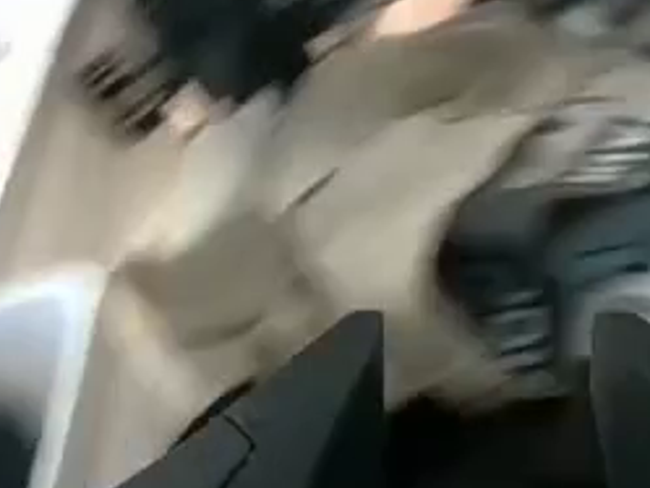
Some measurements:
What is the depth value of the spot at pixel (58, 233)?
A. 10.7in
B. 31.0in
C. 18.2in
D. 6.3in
C.

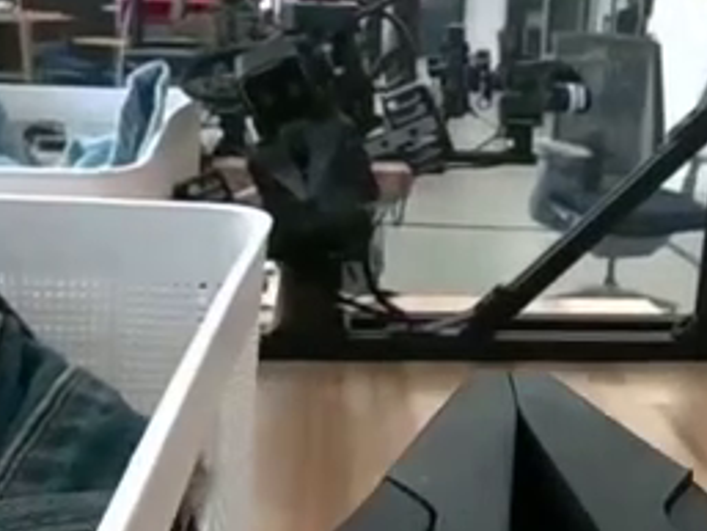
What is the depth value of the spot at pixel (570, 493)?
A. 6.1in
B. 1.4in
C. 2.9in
C.

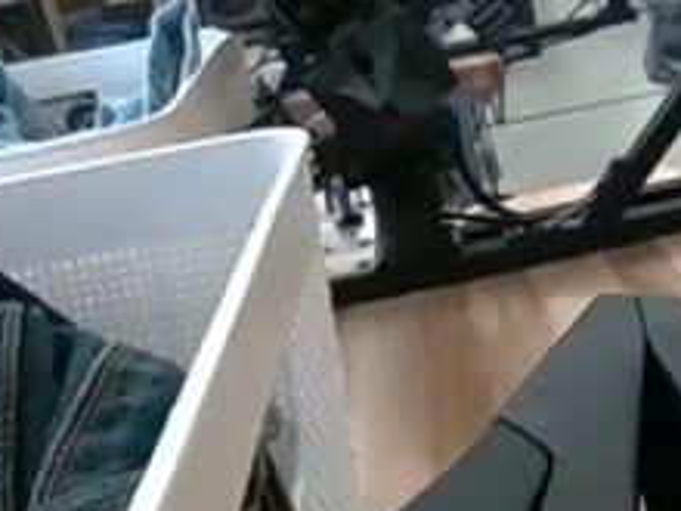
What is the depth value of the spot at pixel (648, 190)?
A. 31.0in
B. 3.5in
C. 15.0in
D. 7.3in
A.

